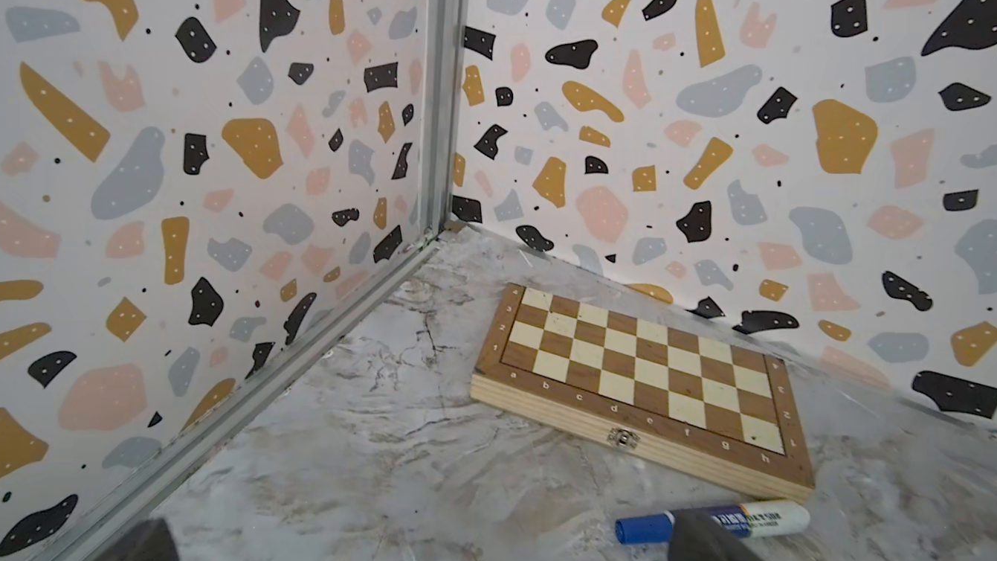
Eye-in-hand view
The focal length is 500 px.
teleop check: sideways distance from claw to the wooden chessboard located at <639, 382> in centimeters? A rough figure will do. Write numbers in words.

Right: seventeen centimetres

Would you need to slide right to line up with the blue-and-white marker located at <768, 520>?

Yes

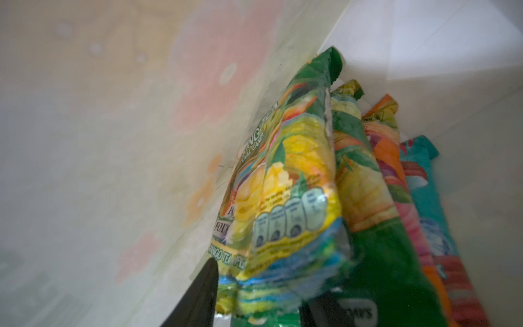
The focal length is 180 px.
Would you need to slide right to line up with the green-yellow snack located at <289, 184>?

Yes

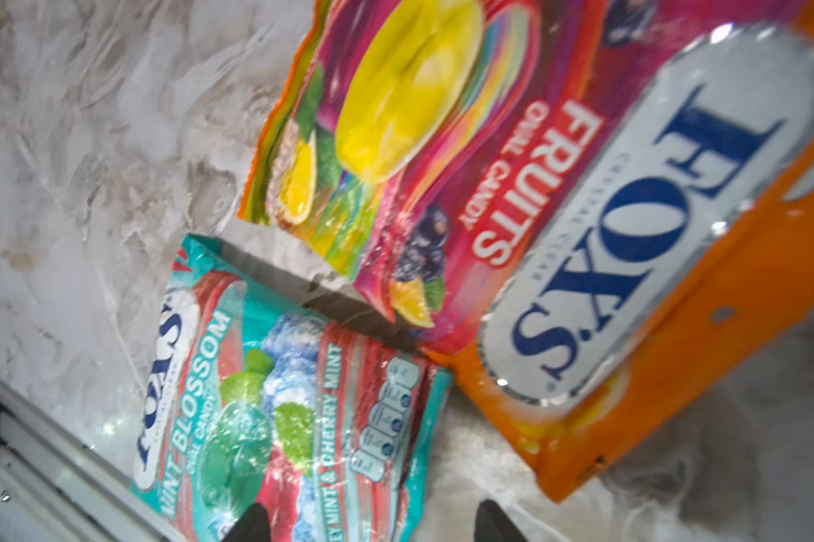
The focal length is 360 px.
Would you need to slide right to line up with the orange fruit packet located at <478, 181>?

Yes

